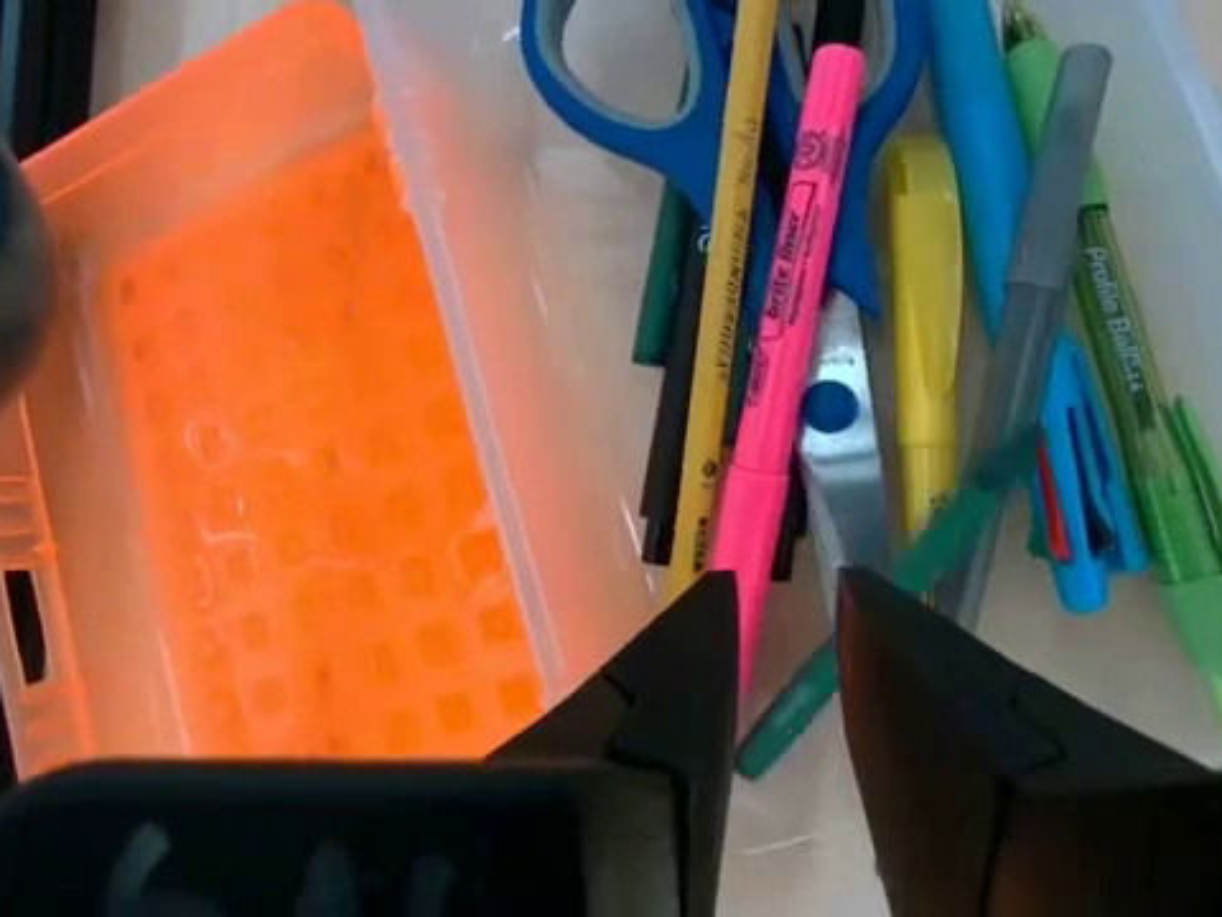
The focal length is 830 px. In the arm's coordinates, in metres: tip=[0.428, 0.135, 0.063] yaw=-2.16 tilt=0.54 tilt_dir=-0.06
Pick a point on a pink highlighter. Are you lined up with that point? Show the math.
Pink highlighter: at (780, 360)
Spot straight below the gripper: (856, 592)
Gap right in the image ≈ -0.009 m
Gap up in the image ≈ 0.043 m
Image right, in the arm's axes = (cos(yaw), sin(yaw)) = (cos(-2.16), sin(-2.16)) = (-0.556, -0.831)
Image up, in the arm's axes = (-sin(yaw), cos(yaw)) = (0.831, -0.556)
Move = gap right × image right + gap up × image up = -0.009 × (-0.556, -0.831) + 0.043 × (0.831, -0.556) = (0.041, -0.016) m
New position = tip + move = (0.428, 0.135) + (0.041, -0.016) = (0.469, 0.119) m
Length of the move = √(0.041² + (-0.016)²) = 0.044 m
Lined up (within 0.02 m)? 0.044 ≥ 0.02, so no
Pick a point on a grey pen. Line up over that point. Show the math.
Grey pen: at (1047, 233)
Spot straight below the gripper: (856, 592)
Gap right in the image ≈ 0.038 m
Gap up in the image ≈ 0.062 m
Image right, in the arm's axes = (cos(yaw), sin(yaw)) = (cos(-2.16), sin(-2.16)) = (-0.556, -0.831)
Image up, in the arm's axes = (-sin(yaw), cos(yaw)) = (0.831, -0.556)
Move = gap right × image right + gap up × image up = 0.038 × (-0.556, -0.831) + 0.062 × (0.831, -0.556) = (0.030, -0.066) m
New position = tip + move = (0.428, 0.135) + (0.030, -0.066) = (0.458, 0.069) m
Length of the move = √(0.030² + (-0.066)²) = 0.072 m
Lined up before moving (within 0.02 m)? 0.072 ≥ 0.02, so no
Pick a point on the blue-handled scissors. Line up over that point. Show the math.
Blue-handled scissors: at (673, 143)
Spot straight below the gripper: (856, 592)
Gap right in the image ≈ -0.030 m
Gap up in the image ≈ 0.087 m
Image right, in the arm's axes = (cos(yaw), sin(yaw)) = (cos(-2.16), sin(-2.16)) = (-0.556, -0.831)
Image up, in the arm's axes = (-sin(yaw), cos(yaw)) = (0.831, -0.556)
Move = gap right × image right + gap up × image up = -0.030 × (-0.556, -0.831) + 0.087 × (0.831, -0.556) = (0.089, -0.023) m
New position = tip + move = (0.428, 0.135) + (0.089, -0.023) = (0.517, 0.112) m
Length of the move = √(0.089² + (-0.023)²) = 0.092 m
Lined up before moving (within 0.02 m)? 0.092 ≥ 0.02, so no
